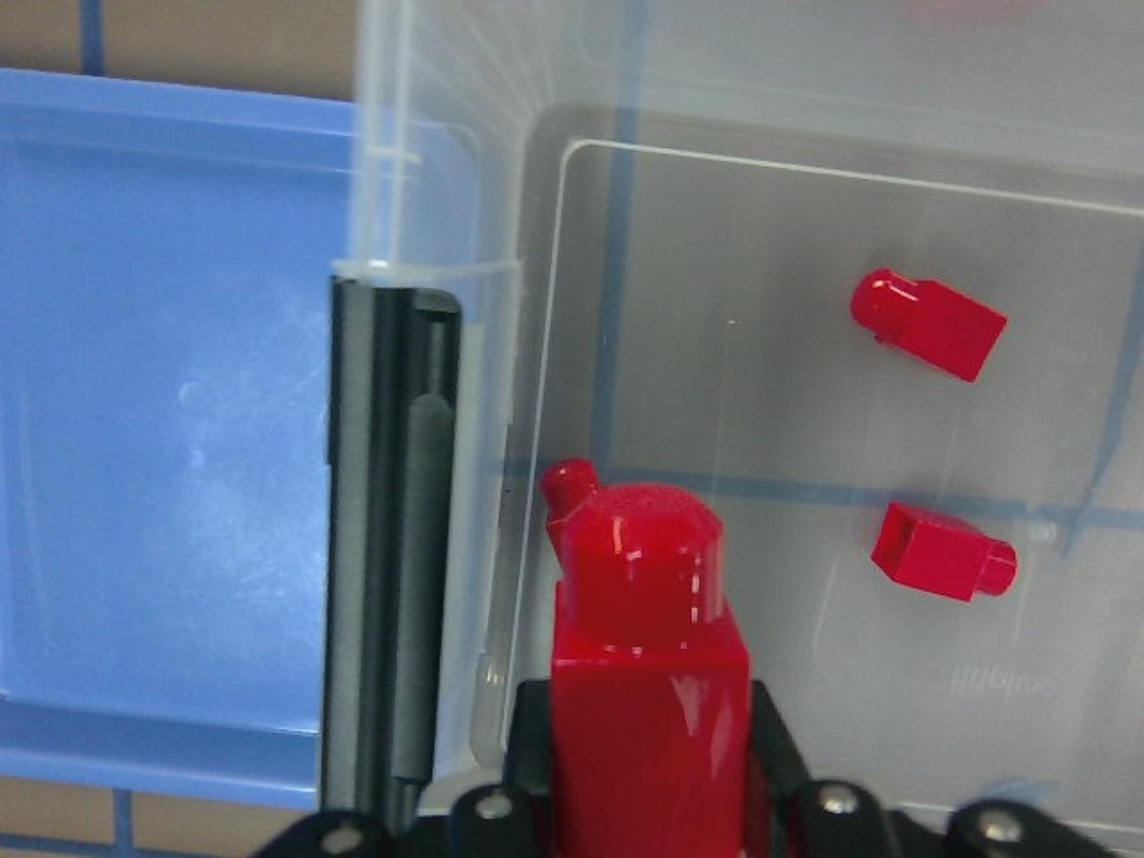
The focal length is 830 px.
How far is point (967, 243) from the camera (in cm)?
37.3
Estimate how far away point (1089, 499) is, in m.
0.396
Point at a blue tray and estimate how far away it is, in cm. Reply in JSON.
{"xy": [161, 358], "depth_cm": 39.1}
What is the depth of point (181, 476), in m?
0.402
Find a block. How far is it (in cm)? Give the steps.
Pixel: (644, 662)
Opposite edges: (551, 664), (750, 660)
Apparent span = √((750 − 551)² + (664 − 660)²) = 199 px
True span ≈ 3.0 cm
Depth = focal length × true span ÷ apparent span = 830 × 3.0 ÷ 199 = 12.5 cm
